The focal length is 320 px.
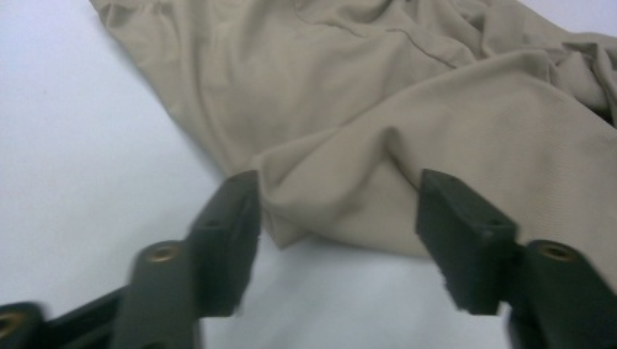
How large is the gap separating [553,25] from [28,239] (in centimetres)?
38.0

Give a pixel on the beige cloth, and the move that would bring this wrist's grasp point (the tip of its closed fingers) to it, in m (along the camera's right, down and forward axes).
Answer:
[379,87], offset (0.032, -0.058, 0.072)

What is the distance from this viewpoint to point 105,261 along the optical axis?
0.136 m

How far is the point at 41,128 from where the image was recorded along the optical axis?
17.0cm

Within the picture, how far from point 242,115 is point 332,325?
11.2 cm

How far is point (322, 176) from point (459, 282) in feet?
0.233

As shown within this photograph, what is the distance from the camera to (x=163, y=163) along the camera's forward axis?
0.165 meters

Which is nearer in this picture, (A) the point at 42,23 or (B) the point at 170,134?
(B) the point at 170,134

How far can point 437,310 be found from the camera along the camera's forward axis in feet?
0.450

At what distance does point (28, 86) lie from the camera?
0.185 meters

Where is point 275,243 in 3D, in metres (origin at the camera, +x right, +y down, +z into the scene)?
(-0.015, 0.031, 0.144)

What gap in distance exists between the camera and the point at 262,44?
201mm

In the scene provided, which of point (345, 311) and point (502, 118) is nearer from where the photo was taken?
point (345, 311)

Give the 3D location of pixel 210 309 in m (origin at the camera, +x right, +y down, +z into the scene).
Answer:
(-0.021, 0.029, 0.068)

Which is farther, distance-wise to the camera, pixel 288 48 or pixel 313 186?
pixel 288 48

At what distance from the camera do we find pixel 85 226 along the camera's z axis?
0.144 meters

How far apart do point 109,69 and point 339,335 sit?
204 millimetres

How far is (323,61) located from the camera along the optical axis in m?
0.192
